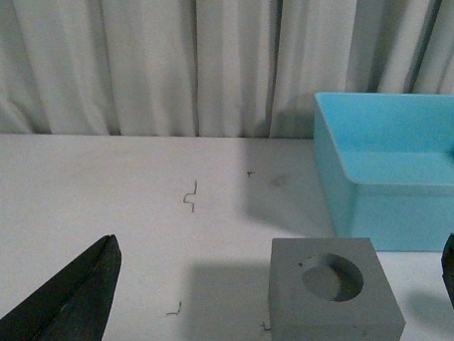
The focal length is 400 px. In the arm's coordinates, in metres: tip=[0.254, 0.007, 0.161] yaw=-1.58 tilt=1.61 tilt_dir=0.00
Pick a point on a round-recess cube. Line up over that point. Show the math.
Round-recess cube: at (332, 310)
Going straight down, the gripper lands: below the picture
Offset right in the picture: about 0.067 m
Offset up in the picture: about 0.125 m
Picture right, in the arm's axes = (cos(yaw), sin(yaw)) = (cos(-1.58), sin(-1.58)) = (-0.009, -1.000)
Picture up, in the arm's axes = (-sin(yaw), cos(yaw)) = (1.000, -0.009)
Move = offset right * picture right + offset up * picture up = 0.067 * (-0.009, -1.000) + 0.125 * (1.000, -0.009) = (0.124, -0.068) m
Target = tip + move = (0.254, 0.007) + (0.124, -0.068) = (0.378, -0.061) m
Distance to move = sqrt(0.124^2 + (-0.068)^2) = 0.141 m
Lined up already (within 0.02 m)? 0.141 >= 0.02, so no
